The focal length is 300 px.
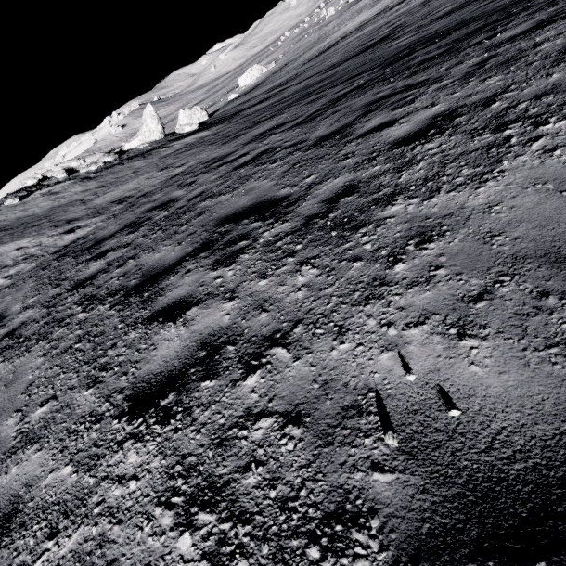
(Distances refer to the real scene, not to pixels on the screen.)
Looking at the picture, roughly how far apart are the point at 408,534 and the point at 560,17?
26.6ft

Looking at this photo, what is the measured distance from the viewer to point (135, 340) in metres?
3.05

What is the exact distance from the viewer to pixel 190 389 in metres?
2.18

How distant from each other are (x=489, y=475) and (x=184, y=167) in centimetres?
1119

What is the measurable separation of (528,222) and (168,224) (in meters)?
5.53

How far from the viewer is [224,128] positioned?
14.8 metres

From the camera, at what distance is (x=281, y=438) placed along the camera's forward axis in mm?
1605

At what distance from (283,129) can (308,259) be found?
662 cm

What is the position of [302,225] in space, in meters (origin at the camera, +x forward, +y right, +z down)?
(3.34, 0.22, -0.65)

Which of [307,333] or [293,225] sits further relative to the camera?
[293,225]

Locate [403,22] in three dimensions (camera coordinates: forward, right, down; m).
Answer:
(23.01, 9.20, -19.90)

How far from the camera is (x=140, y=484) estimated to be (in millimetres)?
1771

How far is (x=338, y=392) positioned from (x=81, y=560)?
166 centimetres

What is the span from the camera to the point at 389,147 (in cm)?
392

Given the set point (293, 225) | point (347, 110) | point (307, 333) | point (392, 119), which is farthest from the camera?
point (347, 110)

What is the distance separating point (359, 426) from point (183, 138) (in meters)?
20.0

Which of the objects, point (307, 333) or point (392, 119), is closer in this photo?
point (307, 333)

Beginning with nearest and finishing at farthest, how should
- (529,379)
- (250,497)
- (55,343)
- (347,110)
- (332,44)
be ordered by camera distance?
(529,379) → (250,497) → (55,343) → (347,110) → (332,44)

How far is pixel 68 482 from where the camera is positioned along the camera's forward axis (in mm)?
2024

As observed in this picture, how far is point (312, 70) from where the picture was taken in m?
26.2

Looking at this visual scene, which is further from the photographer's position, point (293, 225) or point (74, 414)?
point (293, 225)

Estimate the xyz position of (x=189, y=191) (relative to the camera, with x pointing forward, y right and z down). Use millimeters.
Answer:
(7200, -2246, -2199)

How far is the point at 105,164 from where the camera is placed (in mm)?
18217
